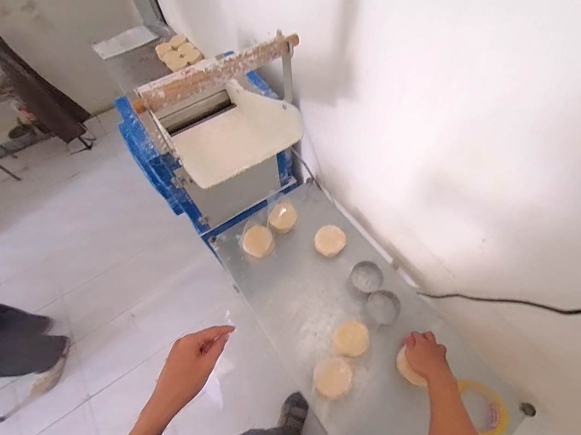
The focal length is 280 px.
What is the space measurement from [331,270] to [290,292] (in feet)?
0.435

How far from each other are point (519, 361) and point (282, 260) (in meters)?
0.600

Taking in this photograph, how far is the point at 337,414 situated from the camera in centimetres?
64.7

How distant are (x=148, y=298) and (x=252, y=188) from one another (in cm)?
105.6

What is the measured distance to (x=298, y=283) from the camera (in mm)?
776

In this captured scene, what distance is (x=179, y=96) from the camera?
38.6 centimetres

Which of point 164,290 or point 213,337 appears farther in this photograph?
point 164,290

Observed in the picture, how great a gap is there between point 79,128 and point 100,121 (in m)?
0.157

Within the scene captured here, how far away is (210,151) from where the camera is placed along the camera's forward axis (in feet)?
2.100

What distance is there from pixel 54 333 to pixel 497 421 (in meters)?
1.856

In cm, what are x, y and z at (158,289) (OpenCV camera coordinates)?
(-74.5, 40.9, 156.7)

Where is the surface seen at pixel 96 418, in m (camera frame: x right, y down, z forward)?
(-0.913, 0.948, 1.309)

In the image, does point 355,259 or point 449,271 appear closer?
point 449,271

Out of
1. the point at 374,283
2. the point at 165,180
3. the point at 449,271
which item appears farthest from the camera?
the point at 374,283

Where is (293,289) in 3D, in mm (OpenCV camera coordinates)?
(8, 201, 768)

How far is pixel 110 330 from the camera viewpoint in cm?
144.6

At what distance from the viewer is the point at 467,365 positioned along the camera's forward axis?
26.51 inches

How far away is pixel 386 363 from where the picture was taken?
695mm

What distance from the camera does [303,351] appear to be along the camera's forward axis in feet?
2.255

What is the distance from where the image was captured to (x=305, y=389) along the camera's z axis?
649 millimetres

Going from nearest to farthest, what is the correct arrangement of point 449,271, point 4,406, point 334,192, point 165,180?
point 449,271 < point 165,180 < point 334,192 < point 4,406

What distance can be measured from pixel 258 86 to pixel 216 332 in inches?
23.30

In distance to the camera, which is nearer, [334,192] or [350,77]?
[350,77]
